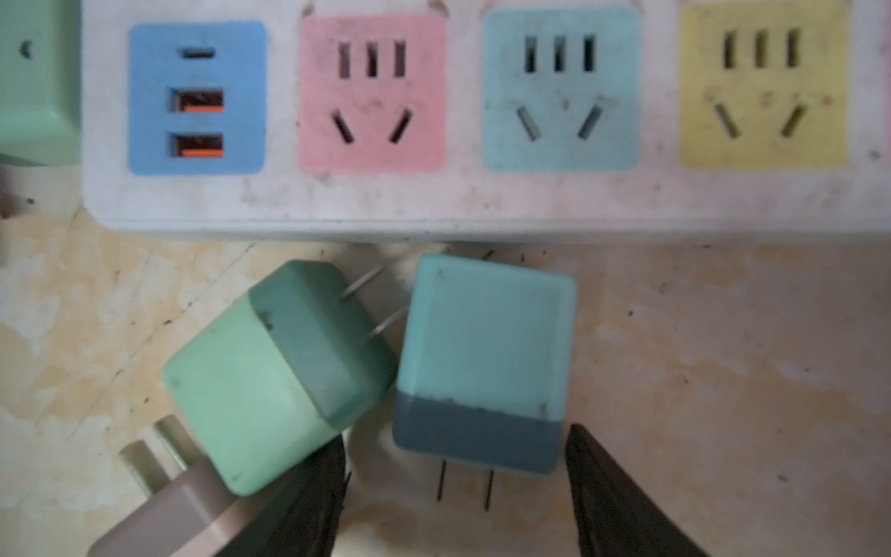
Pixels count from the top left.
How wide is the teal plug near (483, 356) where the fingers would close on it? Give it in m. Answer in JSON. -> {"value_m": 0.039}
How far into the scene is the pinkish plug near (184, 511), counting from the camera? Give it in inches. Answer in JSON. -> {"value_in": 3.1}
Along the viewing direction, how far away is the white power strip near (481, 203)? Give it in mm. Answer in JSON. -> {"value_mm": 69}
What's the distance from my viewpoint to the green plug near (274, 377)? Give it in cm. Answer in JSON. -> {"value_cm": 7.7}
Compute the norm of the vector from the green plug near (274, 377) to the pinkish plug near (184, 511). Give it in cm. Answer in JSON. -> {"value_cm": 4.0}
